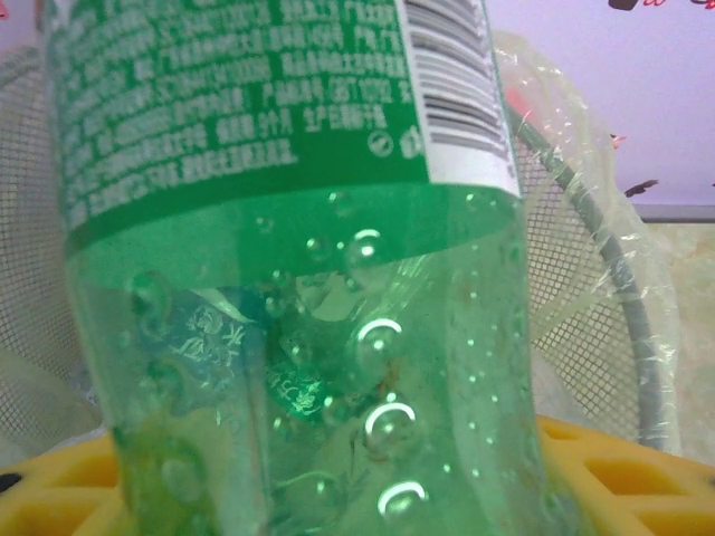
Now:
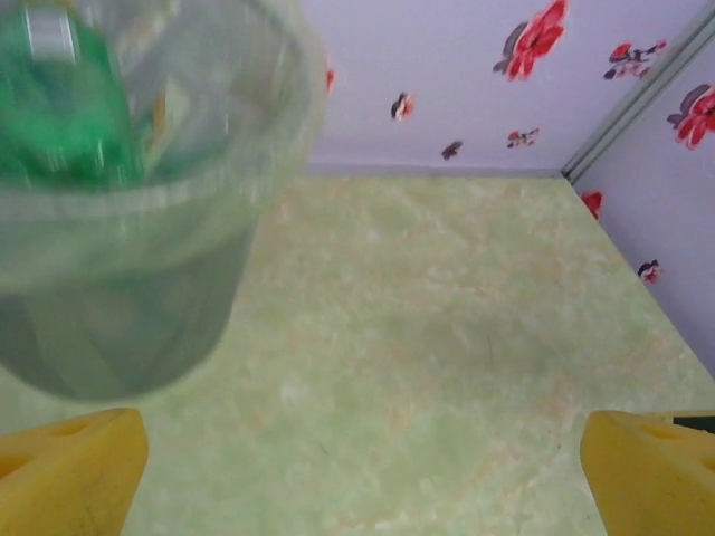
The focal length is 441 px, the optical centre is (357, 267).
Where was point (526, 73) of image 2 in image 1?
out of view
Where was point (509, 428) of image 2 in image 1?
out of view
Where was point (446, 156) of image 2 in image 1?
[630, 194]
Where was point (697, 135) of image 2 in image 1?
out of view
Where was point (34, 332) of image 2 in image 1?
out of view
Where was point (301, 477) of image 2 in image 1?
out of view
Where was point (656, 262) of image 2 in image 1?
out of view
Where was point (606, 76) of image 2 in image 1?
out of view
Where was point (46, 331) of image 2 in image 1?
out of view
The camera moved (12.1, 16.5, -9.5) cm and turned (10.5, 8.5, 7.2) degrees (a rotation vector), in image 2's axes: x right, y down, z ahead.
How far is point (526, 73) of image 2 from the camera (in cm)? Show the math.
Match in image 1: out of view, so can't triangulate
Estimated depth: about 65.4 cm
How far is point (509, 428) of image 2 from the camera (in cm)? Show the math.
Match in image 1: out of view, so can't triangulate
Estimated depth: about 49.3 cm
